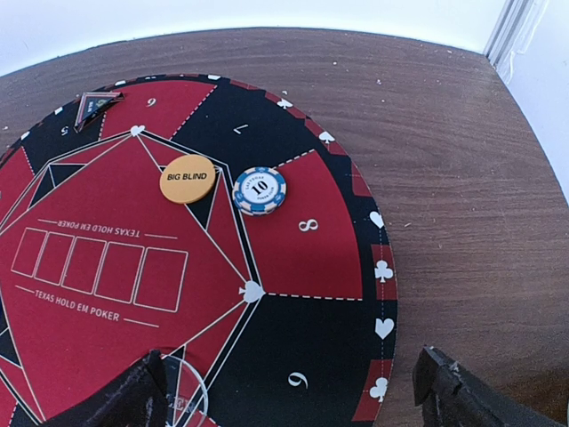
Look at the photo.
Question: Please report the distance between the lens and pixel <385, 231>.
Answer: 22.3 centimeters

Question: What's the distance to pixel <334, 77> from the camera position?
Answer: 32.0 centimeters

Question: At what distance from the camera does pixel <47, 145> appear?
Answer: 27.0 centimeters

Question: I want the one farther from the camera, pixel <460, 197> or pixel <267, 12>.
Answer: pixel <267, 12>

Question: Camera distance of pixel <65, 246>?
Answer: 21.1 centimeters

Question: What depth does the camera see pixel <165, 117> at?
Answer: 28.3 centimeters

